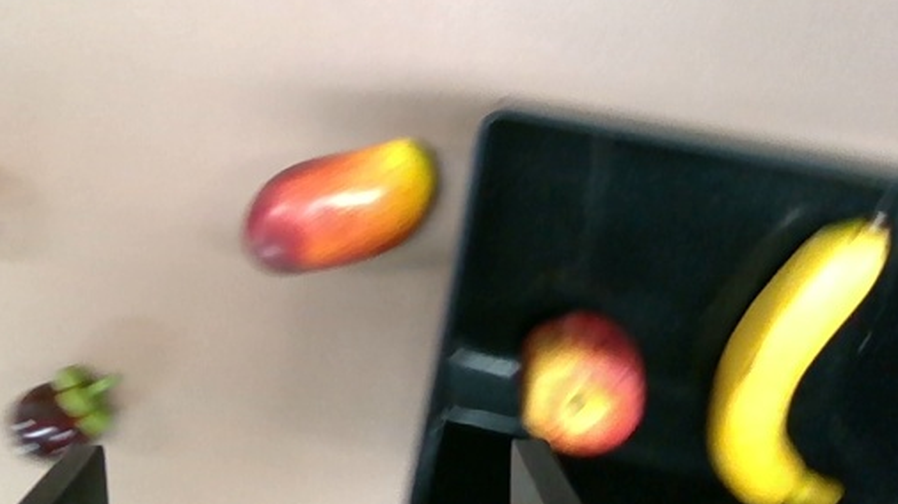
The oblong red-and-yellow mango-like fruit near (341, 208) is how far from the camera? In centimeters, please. 38.0 cm
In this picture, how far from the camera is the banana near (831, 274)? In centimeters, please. 36.3 cm
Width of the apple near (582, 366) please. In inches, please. 2.6 in
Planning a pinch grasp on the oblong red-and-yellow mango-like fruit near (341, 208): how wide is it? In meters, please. 0.063 m
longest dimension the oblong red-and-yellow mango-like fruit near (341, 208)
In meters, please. 0.115 m
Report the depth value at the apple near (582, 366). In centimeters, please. 37.7 cm
